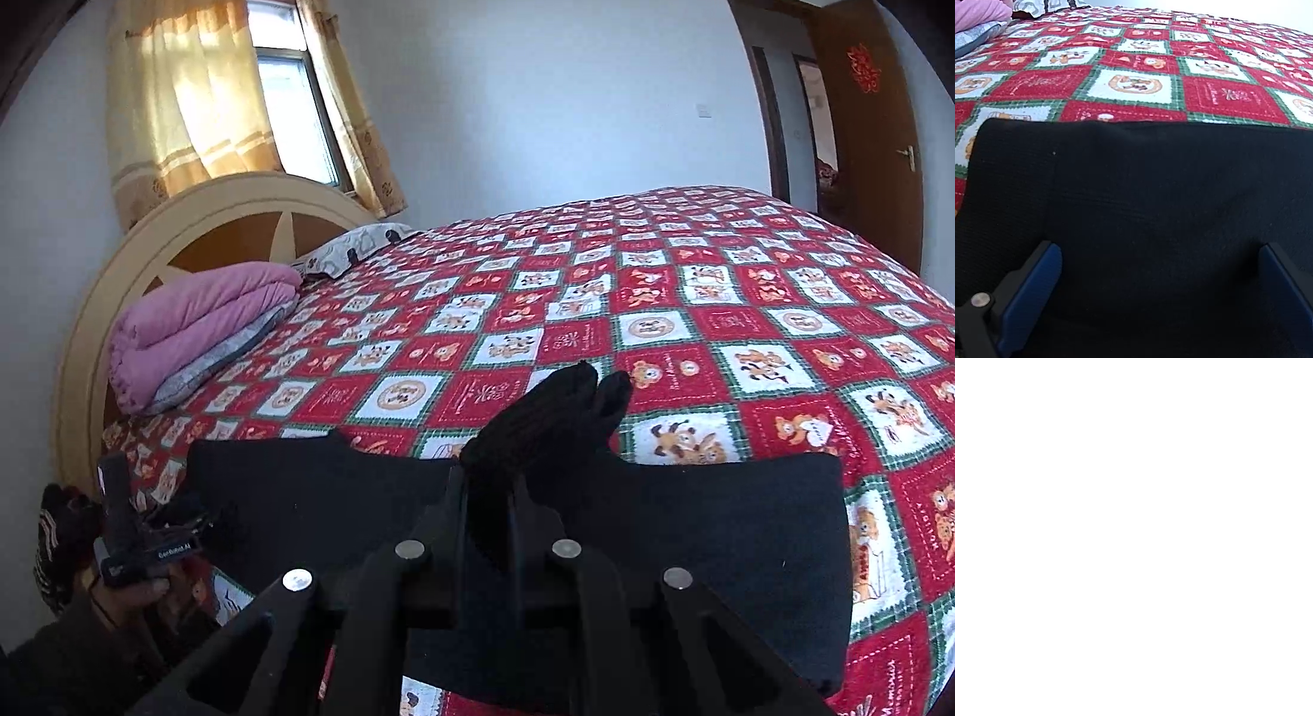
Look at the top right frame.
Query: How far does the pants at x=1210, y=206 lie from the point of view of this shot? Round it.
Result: 12 cm.
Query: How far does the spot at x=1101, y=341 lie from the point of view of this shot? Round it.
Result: 9 cm.
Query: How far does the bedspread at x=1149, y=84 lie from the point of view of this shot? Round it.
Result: 25 cm.
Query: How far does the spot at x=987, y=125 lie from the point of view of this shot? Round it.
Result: 14 cm.
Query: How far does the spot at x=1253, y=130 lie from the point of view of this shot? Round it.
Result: 15 cm.
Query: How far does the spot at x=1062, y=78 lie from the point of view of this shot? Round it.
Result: 26 cm.
